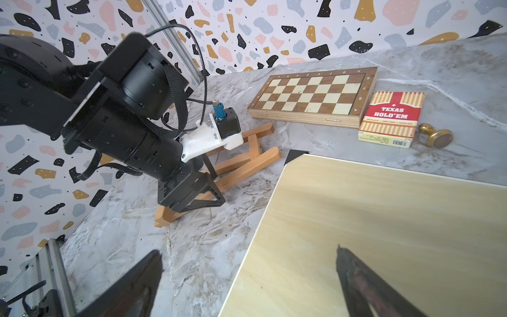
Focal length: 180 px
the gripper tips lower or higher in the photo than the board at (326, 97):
lower
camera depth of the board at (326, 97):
337 mm
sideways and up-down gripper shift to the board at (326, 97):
right 143 mm, then up 32 mm
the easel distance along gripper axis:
223 mm
